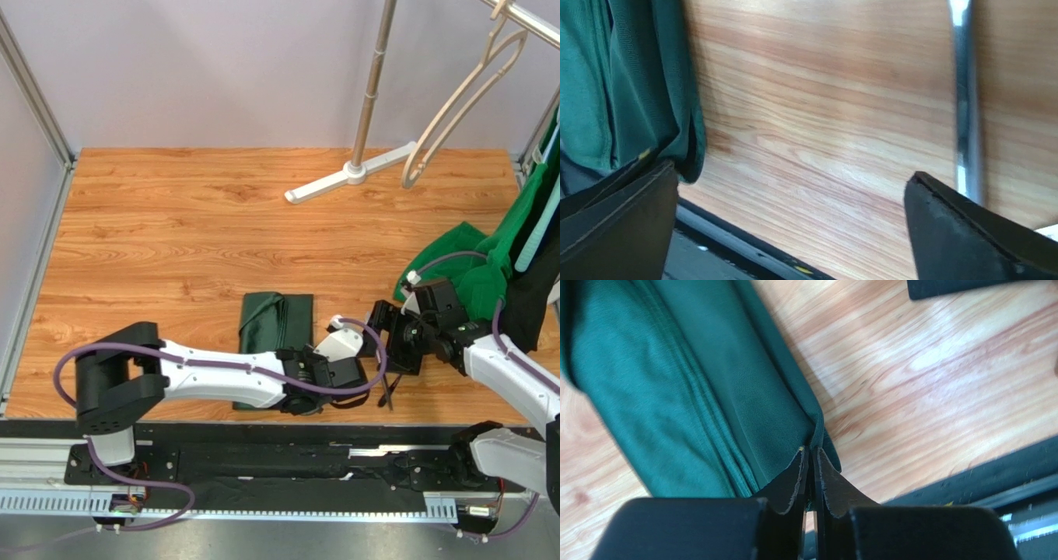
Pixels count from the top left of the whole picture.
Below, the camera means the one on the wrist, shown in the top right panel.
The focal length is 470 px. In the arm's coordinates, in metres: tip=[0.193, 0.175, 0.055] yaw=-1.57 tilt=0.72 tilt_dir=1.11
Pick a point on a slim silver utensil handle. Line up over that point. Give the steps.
Slim silver utensil handle: at (964, 92)
Where the gripper would land: (861, 117)
Error right in the picture ≈ 0.037 m
Error up in the picture ≈ 0.025 m
Picture right, in the arm's axes = (cos(yaw), sin(yaw)) = (cos(-1.57), sin(-1.57)) = (0.001, -1.000)
Picture up, in the arm's axes = (-sin(yaw), cos(yaw)) = (1.000, 0.001)
Move = error right * picture right + error up * picture up = 0.037 * (0.001, -1.000) + 0.025 * (1.000, 0.001) = (0.025, -0.037) m
Goal = tip + move = (0.193, 0.175) + (0.025, -0.037) = (0.218, 0.138) m
Length of the move = sqrt(0.025^2 + (-0.037)^2) = 0.045 m
Lined up before the move (within 0.02 m)? 0.045 >= 0.02, so no
